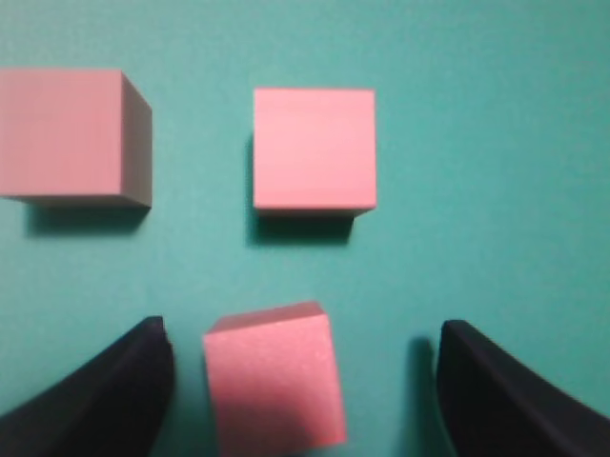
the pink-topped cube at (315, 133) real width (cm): 3
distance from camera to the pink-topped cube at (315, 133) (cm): 12
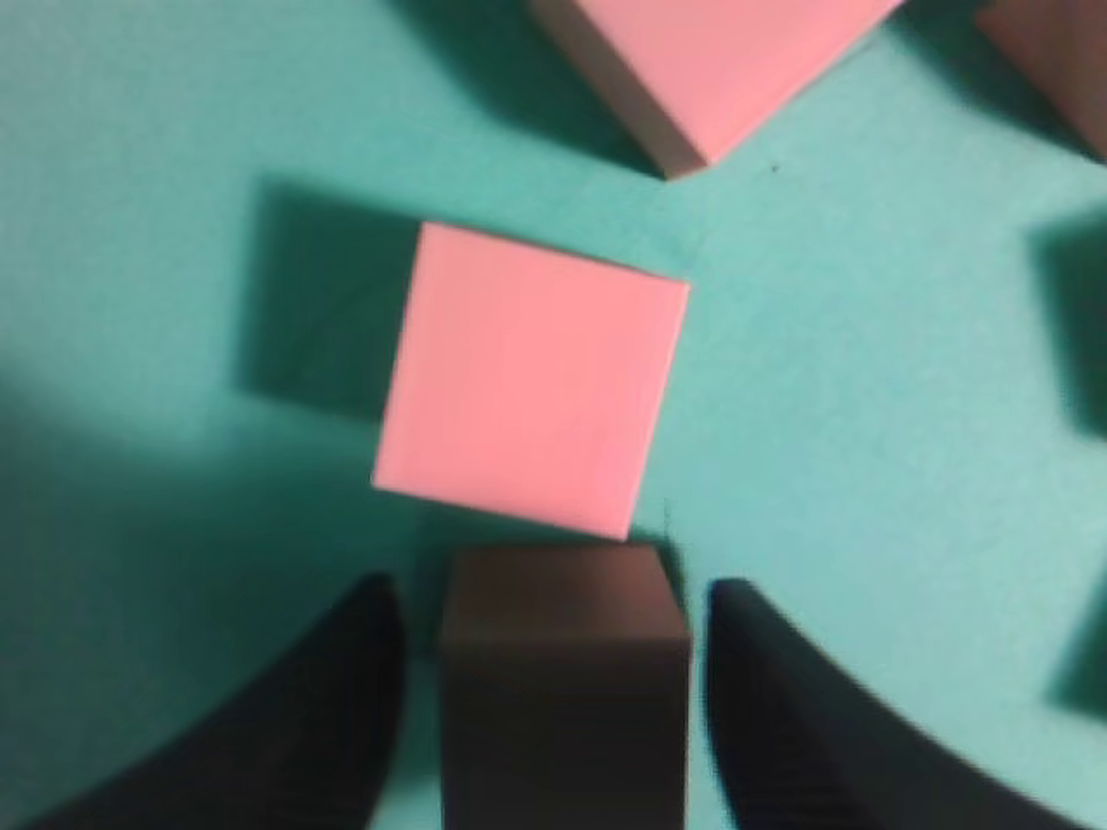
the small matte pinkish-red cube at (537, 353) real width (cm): 3
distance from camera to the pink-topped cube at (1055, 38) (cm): 11
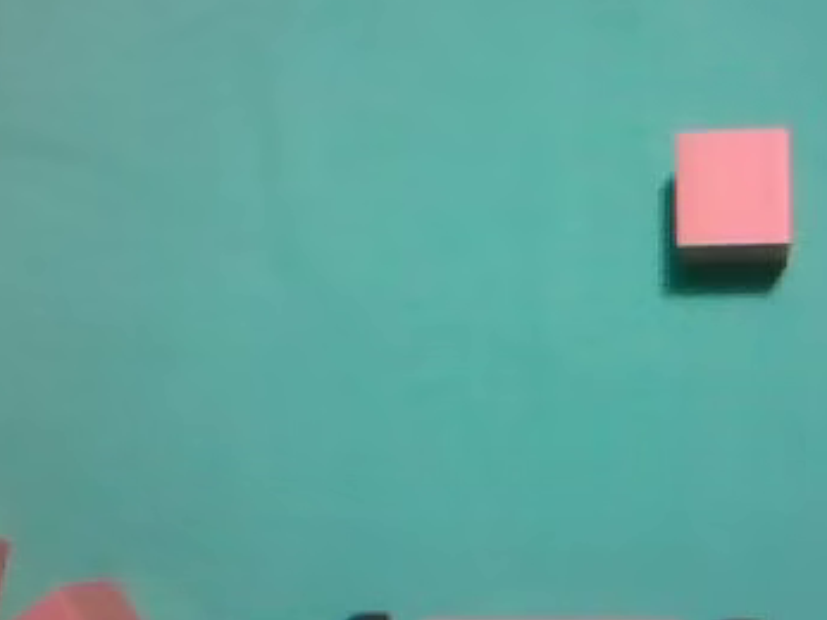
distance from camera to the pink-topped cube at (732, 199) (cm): 30
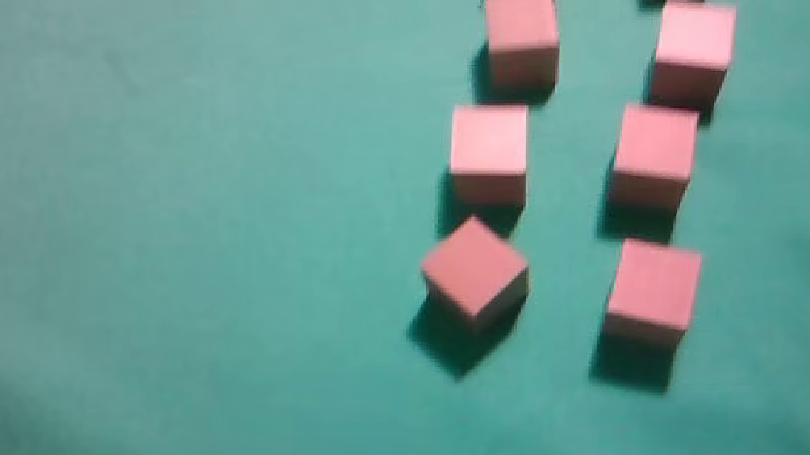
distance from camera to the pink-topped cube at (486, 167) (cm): 30
